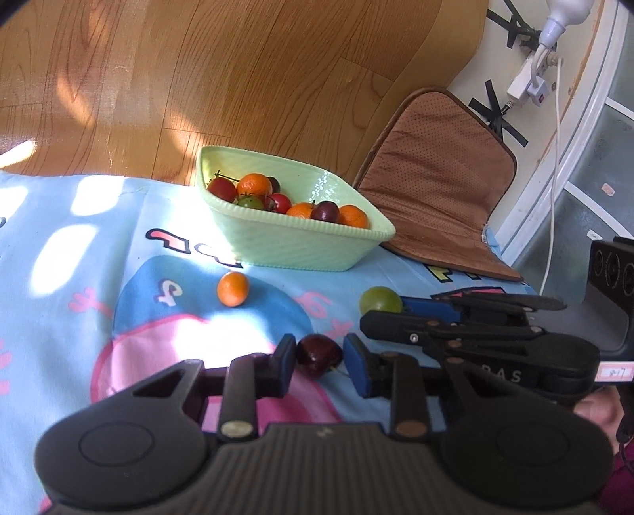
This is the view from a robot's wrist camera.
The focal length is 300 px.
Measured across, the small orange comes to 2 cm.
Out of the small orange and the brown seat cushion, the one further from the camera is the brown seat cushion.
Of the two, the dark red cherry and the pale green bowl, the one nearest the camera is the dark red cherry.
